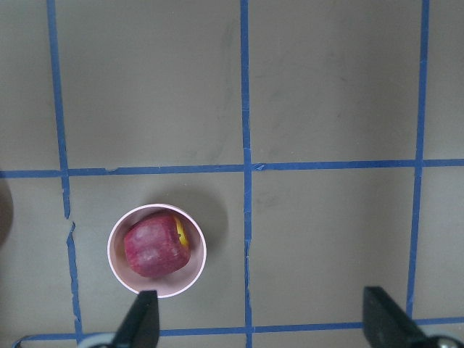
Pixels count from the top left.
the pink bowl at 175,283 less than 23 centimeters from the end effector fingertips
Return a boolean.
False
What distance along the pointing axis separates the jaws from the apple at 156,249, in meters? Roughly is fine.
Around 0.23 meters
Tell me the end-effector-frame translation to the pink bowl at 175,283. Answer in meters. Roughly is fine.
0.09 meters to the left / 0.11 meters down / 0.26 meters forward
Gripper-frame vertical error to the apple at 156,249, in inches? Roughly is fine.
2 inches down
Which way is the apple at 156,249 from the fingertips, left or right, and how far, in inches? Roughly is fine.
4 inches to the left
